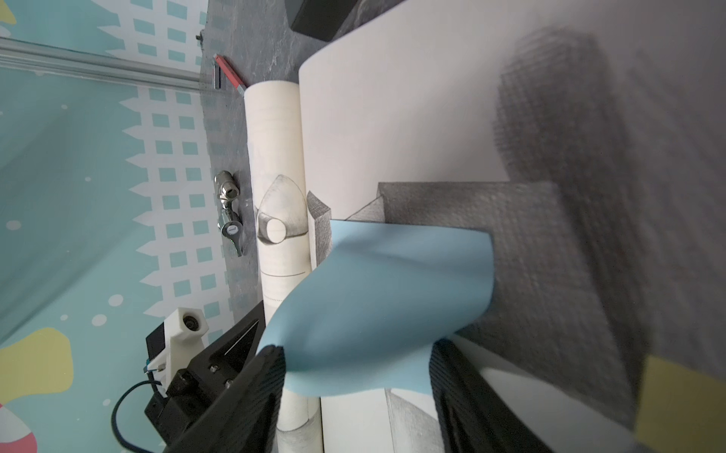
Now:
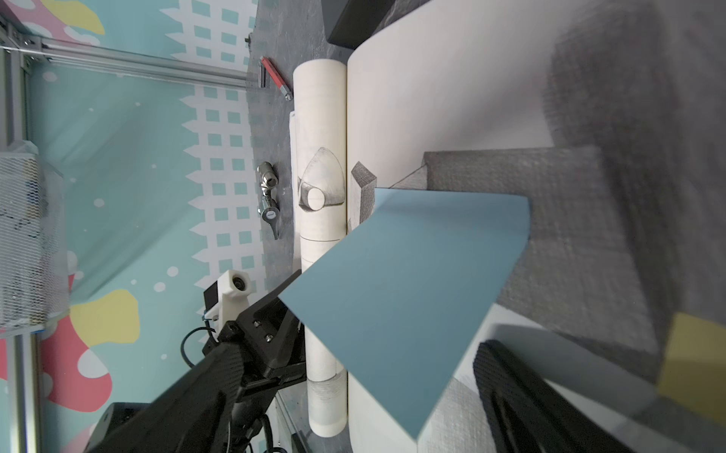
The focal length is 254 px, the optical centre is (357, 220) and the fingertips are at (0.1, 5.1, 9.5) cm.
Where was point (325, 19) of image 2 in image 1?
[287, 7]
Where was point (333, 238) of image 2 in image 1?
[297, 272]
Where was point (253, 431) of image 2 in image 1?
out of view
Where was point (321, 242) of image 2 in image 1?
[285, 277]
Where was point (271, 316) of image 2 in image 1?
[232, 358]
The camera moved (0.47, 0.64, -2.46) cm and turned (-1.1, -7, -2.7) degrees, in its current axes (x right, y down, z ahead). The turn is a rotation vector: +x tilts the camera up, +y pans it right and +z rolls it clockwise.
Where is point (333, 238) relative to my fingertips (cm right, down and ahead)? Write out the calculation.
In image 1: (297, 272)
Lens distortion: small, but non-square pixels can throw off triangulation
Depth by eye ~ 19.0 cm
Right of the camera = (x - centre x) * depth / focal length = (333 - 357) * 19.0 / 254 = -1.8 cm
Down from the camera = (y - centre y) * depth / focal length = (238 - 220) * 19.0 / 254 = 1.3 cm
From the fingertips = (right, down, depth) - fingertips = (-1.8, 1.3, 19.0) - (0.1, 5.1, 9.5) = (-1.9, -3.8, 9.5) cm
Would closing now pinch that exact spot? no
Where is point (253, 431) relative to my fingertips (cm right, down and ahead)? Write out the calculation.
In image 1: out of view, so can't triangulate
Depth by eye ~ 23.3 cm
Right of the camera ~ -9.6 cm
Down from the camera ~ 18.2 cm
From the fingertips = (right, down, depth) - fingertips = (-9.6, 18.2, 23.3) - (0.1, 5.1, 9.5) = (-9.7, 13.1, 13.8) cm
Would closing now pinch that exact spot? no
